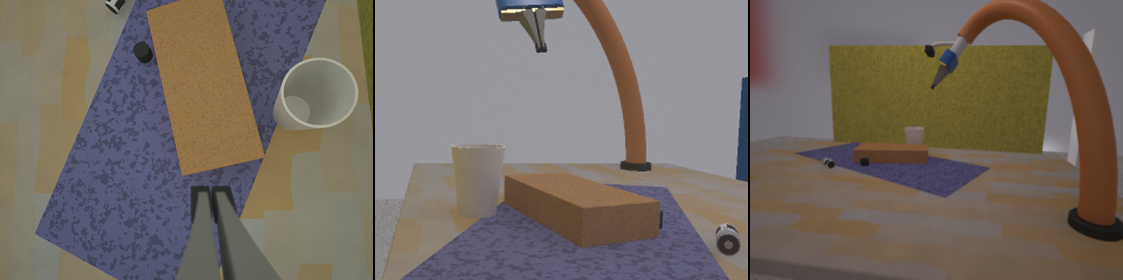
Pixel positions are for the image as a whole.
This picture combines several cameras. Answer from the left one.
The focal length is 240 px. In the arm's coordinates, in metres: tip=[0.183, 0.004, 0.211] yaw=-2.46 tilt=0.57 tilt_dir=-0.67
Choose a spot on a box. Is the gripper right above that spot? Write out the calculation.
Box: pixel (203, 86)
Spot straight below the gripper: (219, 172)
Error right in the image ≈ -0.018 m
Error up in the image ≈ 0.124 m
Image right, in the arm's axes = (cos(yaw), sin(yaw)) = (cos(-2.46), sin(-2.46)) = (-0.777, -0.630)
Image up, in the arm's axes = (-sin(yaw), cos(yaw)) = (0.630, -0.777)
Move = error right × image right + error up × image up = -0.018 × (-0.777, -0.630) + 0.124 × (0.630, -0.777) = (0.092, -0.085) m
Goal = tip + move = (0.183, 0.004) + (0.092, -0.085) = (0.275, -0.081) m
Length of the move = √(0.092² + (-0.085)²) = 0.125 m
Lined up (within 0.02 m)? 0.125 ≥ 0.02, so no
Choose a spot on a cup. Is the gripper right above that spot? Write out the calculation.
Cup: pixel (315, 95)
Spot straight below the gripper: (219, 172)
Error right in the image ≈ 0.135 m
Error up in the image ≈ 0.107 m
Image right, in the arm's axes = (cos(yaw), sin(yaw)) = (cos(-2.46), sin(-2.46)) = (-0.777, -0.630)
Image up, in the arm's axes = (-sin(yaw), cos(yaw)) = (0.630, -0.777)
Move = error right × image right + error up × image up = 0.135 × (-0.777, -0.630) + 0.107 × (0.630, -0.777) = (-0.037, -0.168) m
Goal = tip + move = (0.183, 0.004) + (-0.037, -0.168) = (0.146, -0.164) m
Length of the move = √((-0.037)² + (-0.168)²) = 0.172 m
Lined up (within 0.02 m)? 0.172 ≥ 0.02, so no
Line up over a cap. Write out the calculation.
Cap: pixel (142, 52)
Spot straight below the gripper: (219, 172)
Error right in the image ≈ -0.118 m
Error up in the image ≈ 0.194 m
Image right, in the arm's axes = (cos(yaw), sin(yaw)) = (cos(-2.46), sin(-2.46)) = (-0.777, -0.630)
Image up, in the arm's axes = (-sin(yaw), cos(yaw)) = (0.630, -0.777)
Move = error right × image right + error up × image up = -0.118 × (-0.777, -0.630) + 0.194 × (0.630, -0.777) = (0.214, -0.076) m
Goal = tip + move = (0.183, 0.004) + (0.214, -0.076) = (0.397, -0.072) m
Length of the move = √(0.214² + (-0.076)²) = 0.227 m
Lined up before the move (within 0.02 m)? 0.227 ≥ 0.02, so no
